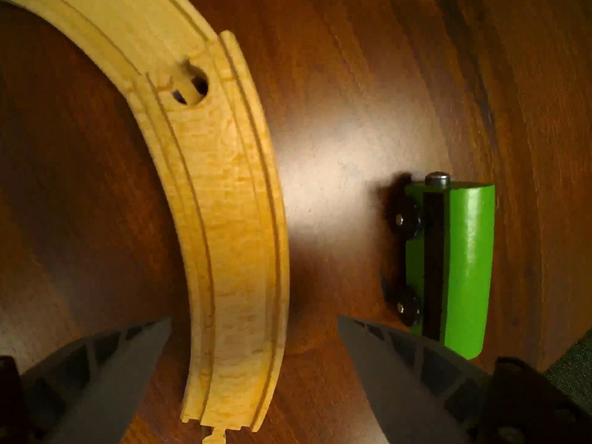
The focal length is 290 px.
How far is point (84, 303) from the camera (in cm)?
12.8
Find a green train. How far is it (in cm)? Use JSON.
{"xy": [444, 217], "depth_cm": 10.2}
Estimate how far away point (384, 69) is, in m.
0.12
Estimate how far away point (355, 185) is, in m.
0.13
